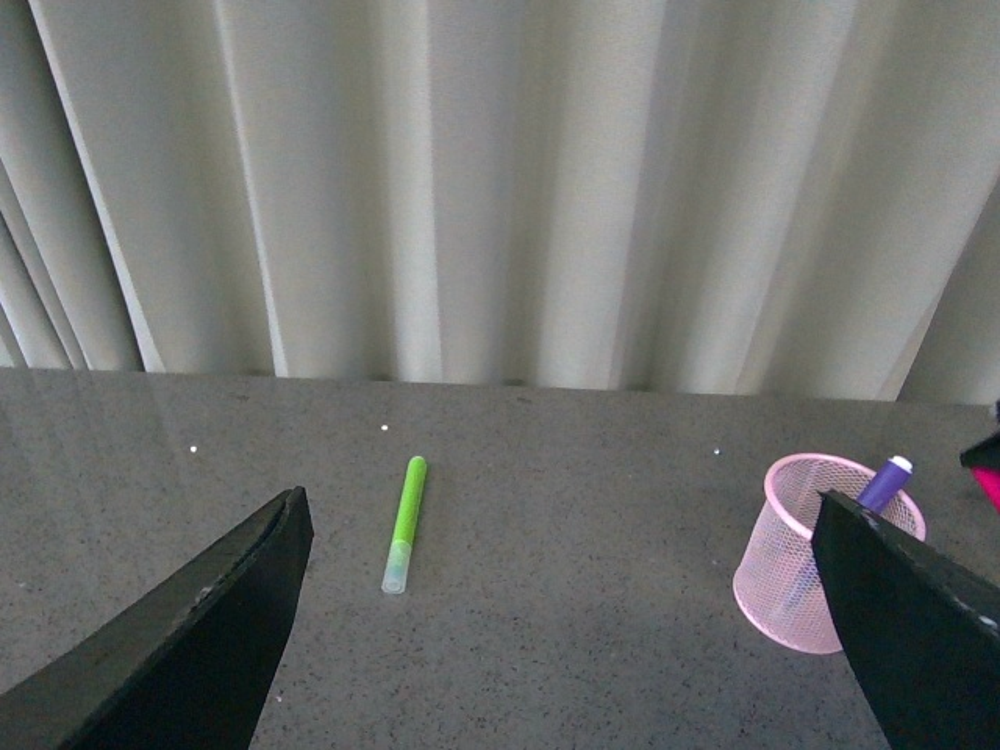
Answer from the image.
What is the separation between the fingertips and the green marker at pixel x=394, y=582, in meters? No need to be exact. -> I estimate 0.35 m.
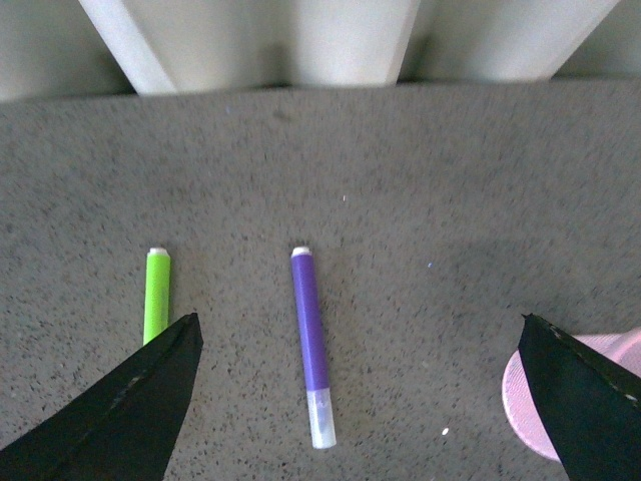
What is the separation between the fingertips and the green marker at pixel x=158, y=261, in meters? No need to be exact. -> I estimate 0.22 m.
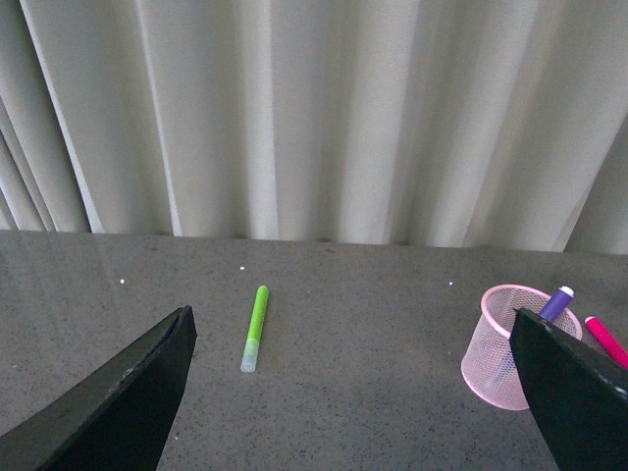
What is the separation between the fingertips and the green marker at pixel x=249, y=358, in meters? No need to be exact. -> I estimate 0.35 m.
